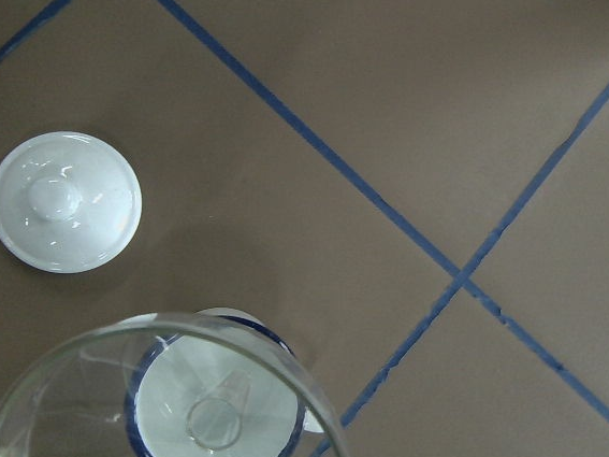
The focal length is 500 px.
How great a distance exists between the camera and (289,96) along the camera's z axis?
427 millimetres

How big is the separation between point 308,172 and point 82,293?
0.679 ft

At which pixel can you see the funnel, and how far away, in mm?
(76,397), 231 mm

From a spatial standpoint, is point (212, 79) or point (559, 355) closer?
point (212, 79)

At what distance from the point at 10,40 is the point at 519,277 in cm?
47.4

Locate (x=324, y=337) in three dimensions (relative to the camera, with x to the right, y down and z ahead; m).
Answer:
(0.017, 0.092, 0.425)

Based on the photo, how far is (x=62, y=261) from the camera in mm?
382

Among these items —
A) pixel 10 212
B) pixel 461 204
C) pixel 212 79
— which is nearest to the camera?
pixel 10 212

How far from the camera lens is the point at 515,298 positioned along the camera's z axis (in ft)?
1.49

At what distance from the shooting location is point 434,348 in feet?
1.44

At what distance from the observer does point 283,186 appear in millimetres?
423

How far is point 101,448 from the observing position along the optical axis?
9.23 inches

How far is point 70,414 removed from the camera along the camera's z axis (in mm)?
230

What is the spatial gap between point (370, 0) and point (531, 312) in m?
0.32

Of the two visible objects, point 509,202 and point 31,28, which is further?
point 509,202

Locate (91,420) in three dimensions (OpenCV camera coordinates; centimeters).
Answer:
(-9.8, 8.9, 23.3)

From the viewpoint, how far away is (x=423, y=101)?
1.466ft

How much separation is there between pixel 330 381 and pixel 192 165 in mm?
215
